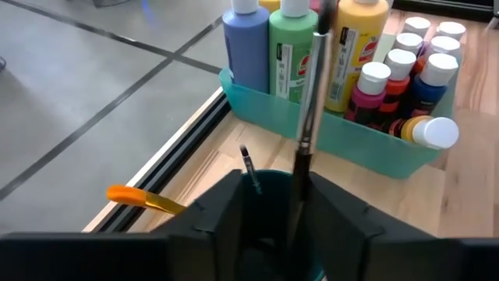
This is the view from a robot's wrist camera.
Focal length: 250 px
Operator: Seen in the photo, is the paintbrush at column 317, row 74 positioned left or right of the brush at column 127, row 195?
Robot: Right
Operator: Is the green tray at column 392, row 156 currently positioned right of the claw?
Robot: Yep
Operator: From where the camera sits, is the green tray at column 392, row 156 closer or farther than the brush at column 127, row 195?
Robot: Farther
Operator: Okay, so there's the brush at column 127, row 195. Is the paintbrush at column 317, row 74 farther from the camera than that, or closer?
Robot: Closer
